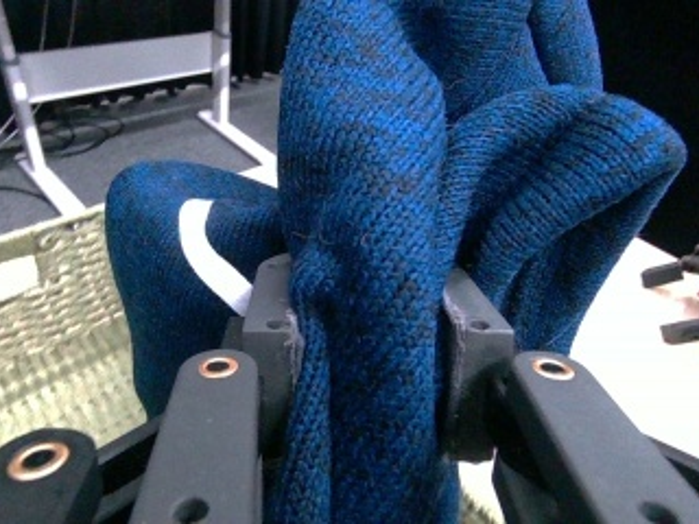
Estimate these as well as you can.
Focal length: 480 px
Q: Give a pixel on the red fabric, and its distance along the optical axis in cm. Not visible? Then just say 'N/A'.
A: N/A
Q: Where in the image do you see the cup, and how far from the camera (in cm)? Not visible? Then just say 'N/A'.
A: N/A
Q: What distance is there between the surface at [689, 409] and the blue knit at pixel [376, 328]? Roughly is fine. Not visible? Then just say 'N/A'.
A: 50 centimetres.
